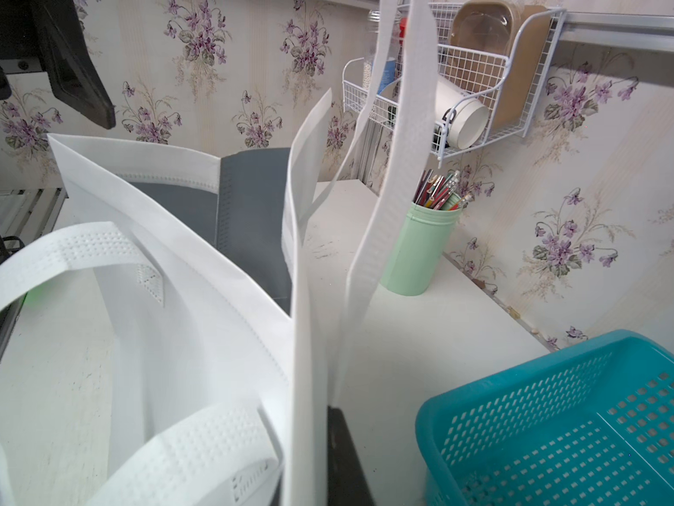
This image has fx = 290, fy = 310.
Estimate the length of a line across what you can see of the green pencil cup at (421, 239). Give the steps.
Physical size: about 15.0 cm
Edge pixels: (397, 293), (435, 210)
Apparent size = sqrt((435 - 397)^2 + (293 - 210)^2) = 91 px
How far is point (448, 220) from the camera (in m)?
0.427
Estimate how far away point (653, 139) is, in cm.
36.9
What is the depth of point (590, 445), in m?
0.346
